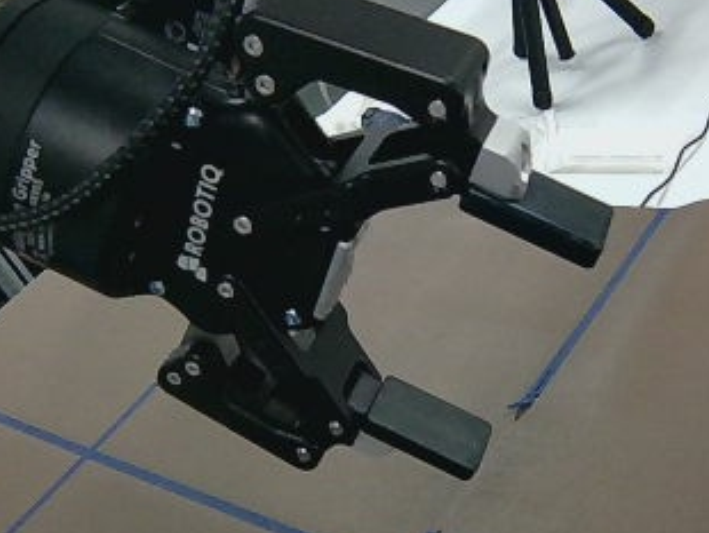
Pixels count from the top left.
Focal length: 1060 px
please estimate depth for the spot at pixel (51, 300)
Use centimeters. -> Depth: 129.9 centimeters.
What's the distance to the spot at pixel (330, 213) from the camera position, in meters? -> Close to 0.304 meters.
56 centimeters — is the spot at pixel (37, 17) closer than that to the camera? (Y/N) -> Y
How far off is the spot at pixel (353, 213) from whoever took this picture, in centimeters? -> It's about 30.3 centimeters away.
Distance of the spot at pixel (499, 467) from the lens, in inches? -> Roughly 29.2 inches from the viewpoint.
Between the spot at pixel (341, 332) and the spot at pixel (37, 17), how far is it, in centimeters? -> Around 13.7 centimeters, point to point.
